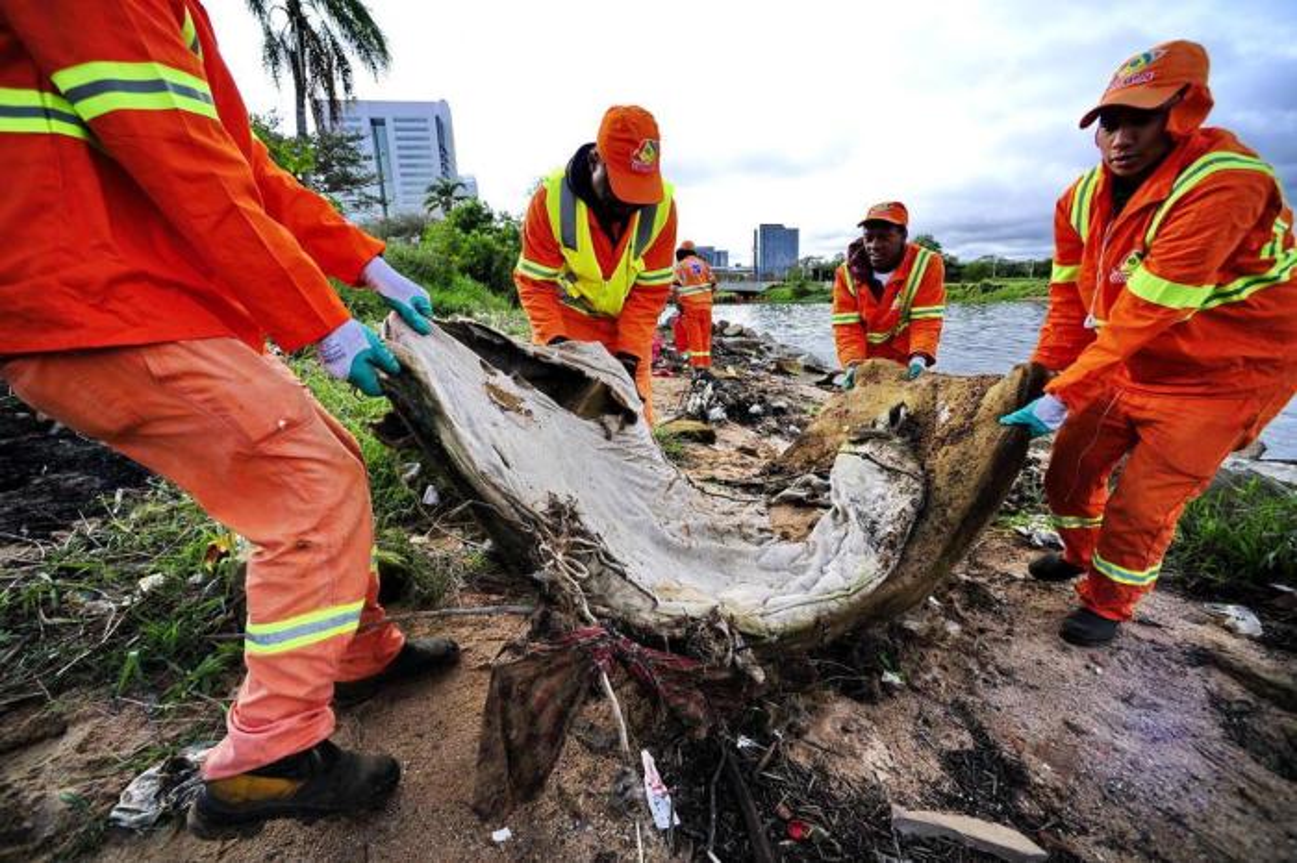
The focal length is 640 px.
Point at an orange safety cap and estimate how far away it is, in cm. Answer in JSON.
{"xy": [1157, 78], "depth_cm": 141.9}
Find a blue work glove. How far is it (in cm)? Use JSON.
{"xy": [356, 356], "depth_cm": 100.9}
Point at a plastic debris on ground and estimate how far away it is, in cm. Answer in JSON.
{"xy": [160, 789], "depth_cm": 106.0}
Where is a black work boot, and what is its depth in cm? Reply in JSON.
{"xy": [293, 791], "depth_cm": 97.3}
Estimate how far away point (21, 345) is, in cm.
82.1
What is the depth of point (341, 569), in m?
0.96
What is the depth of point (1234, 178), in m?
1.34
